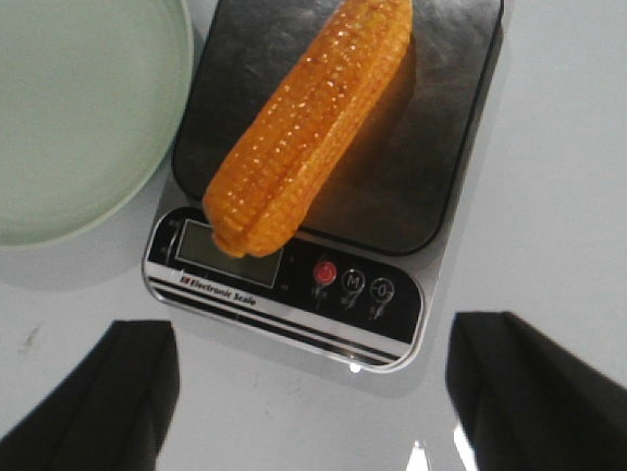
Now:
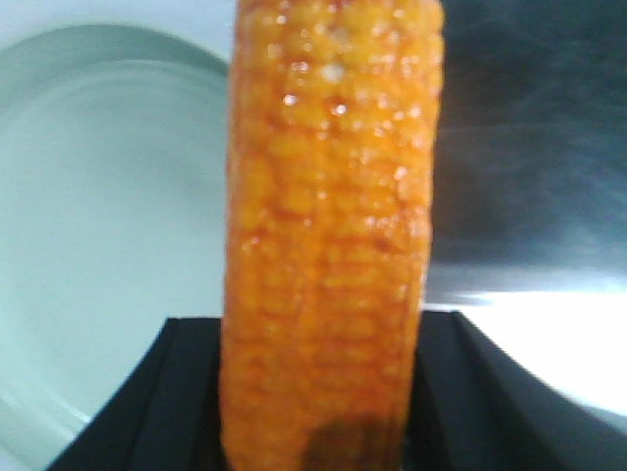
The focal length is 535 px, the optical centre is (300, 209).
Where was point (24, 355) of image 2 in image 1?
out of view
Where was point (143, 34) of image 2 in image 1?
out of view
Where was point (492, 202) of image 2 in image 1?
[258, 68]
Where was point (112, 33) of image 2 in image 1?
out of view
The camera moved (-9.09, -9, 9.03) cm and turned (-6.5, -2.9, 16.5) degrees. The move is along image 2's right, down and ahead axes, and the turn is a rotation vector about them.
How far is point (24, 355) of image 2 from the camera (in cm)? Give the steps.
In image 1: out of view, so can't triangulate
Depth by eye ≈ 24.5 cm
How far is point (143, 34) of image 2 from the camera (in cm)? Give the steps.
In image 1: out of view, so can't triangulate
Depth by eye ≈ 20.3 cm
